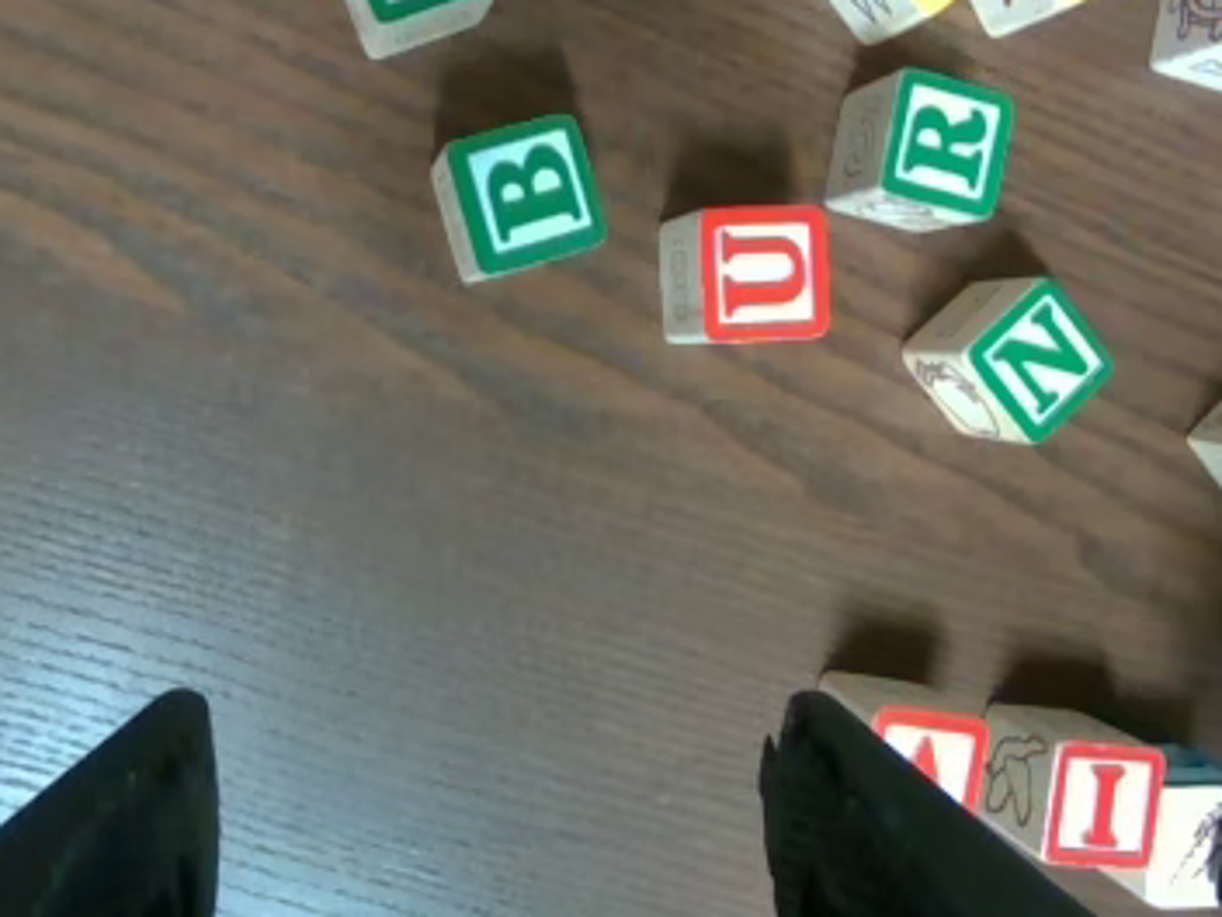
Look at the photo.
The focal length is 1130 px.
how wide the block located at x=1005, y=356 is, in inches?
It's about 1.6 inches across.
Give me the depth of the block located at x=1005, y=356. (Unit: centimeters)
Somewhere near 26.4 centimeters.
